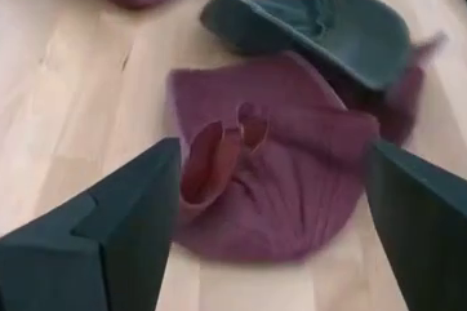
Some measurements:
Centering the tool tip on the hats seen at (270, 240) calls for a sideways translation of 2 centimeters right.
The along-axis distance from the fingertips to the hats seen at (270, 240) works out to 19 centimeters.
